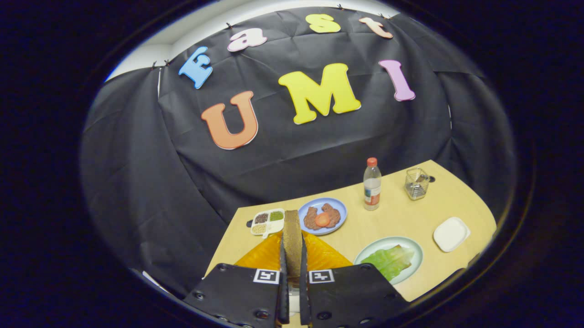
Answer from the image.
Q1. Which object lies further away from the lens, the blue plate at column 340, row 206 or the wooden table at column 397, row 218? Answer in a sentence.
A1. The blue plate is further away.

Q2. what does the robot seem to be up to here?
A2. handling food at a table

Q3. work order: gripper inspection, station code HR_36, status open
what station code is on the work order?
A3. HR_36

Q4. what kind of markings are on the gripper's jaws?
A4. each one has a square black and white marker on it.

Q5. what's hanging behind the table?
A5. black cloth or sheeting

